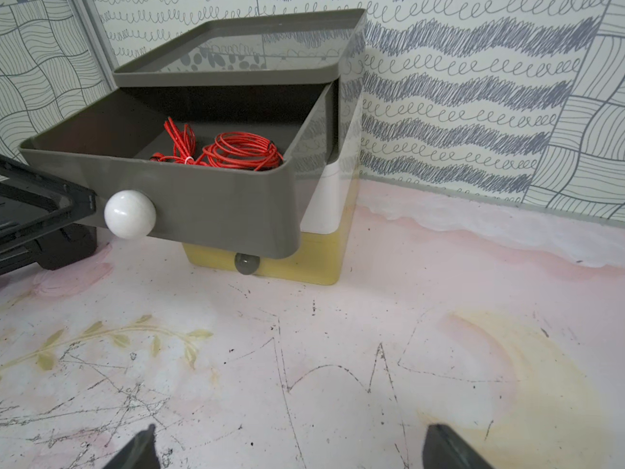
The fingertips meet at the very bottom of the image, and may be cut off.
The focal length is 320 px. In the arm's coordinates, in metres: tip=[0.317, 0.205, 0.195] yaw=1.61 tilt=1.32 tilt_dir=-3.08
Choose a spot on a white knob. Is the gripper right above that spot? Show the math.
White knob: at (129, 207)
Spot straight below the gripper: below the image
Error right in the image: about -0.092 m
Error up in the image: about 0.117 m
Image right, in the arm's axes = (cos(yaw), sin(yaw)) = (cos(1.61), sin(1.61)) = (-0.039, 0.999)
Image up, in the arm's axes = (-sin(yaw), cos(yaw)) = (-0.999, -0.039)
Move = error right * image right + error up * image up = -0.092 * (-0.039, 0.999) + 0.117 * (-0.999, -0.039) = (-0.113, -0.096) m
Target = tip + move = (0.317, 0.205) + (-0.113, -0.096) = (0.204, 0.109) m
Length of the move = sqrt((-0.113)^2 + (-0.096)^2) = 0.148 m
Lined up (within 0.02 m)? 0.148 >= 0.02, so no
